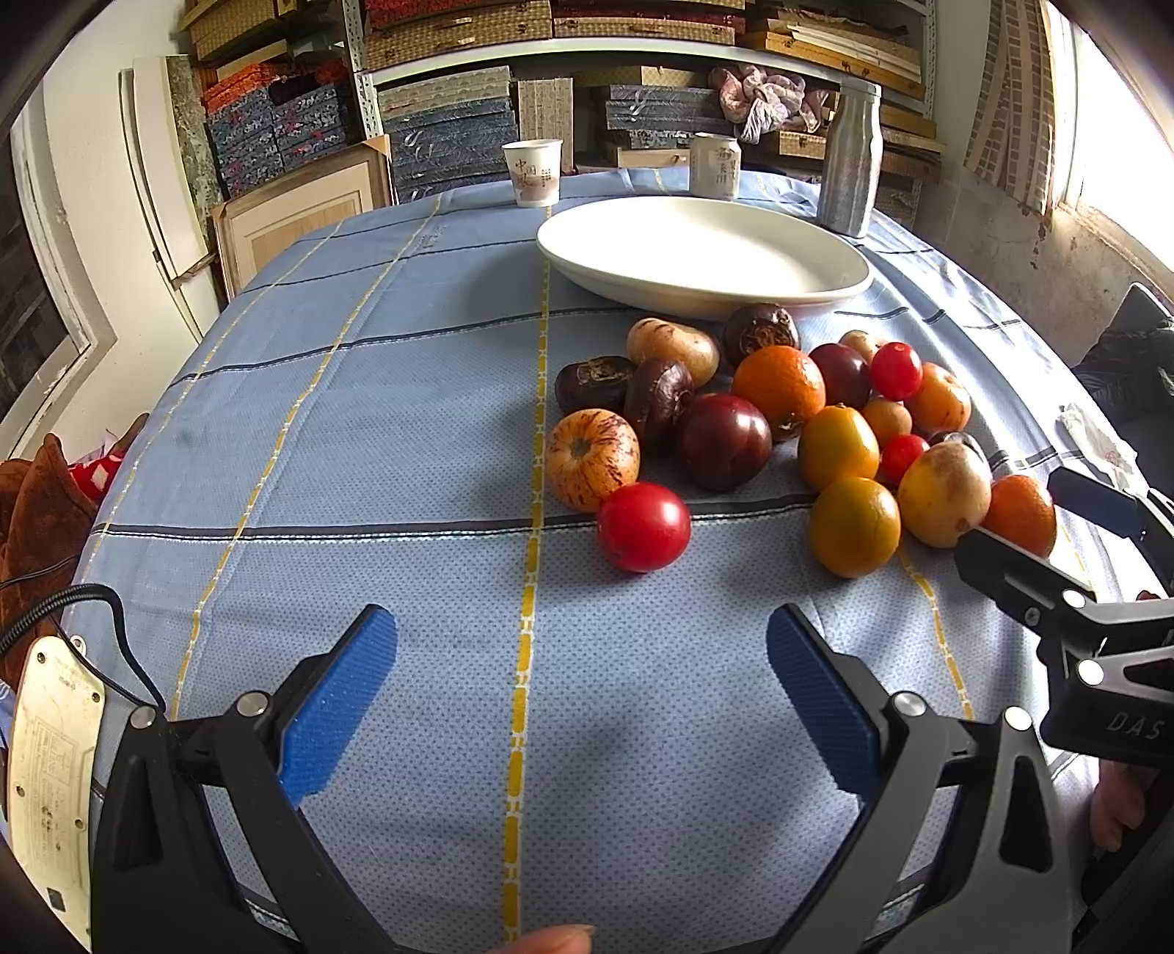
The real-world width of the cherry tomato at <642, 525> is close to 3.2 centimeters.
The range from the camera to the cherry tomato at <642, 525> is 14.7 centimeters.
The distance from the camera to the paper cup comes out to 42.3 centimeters.
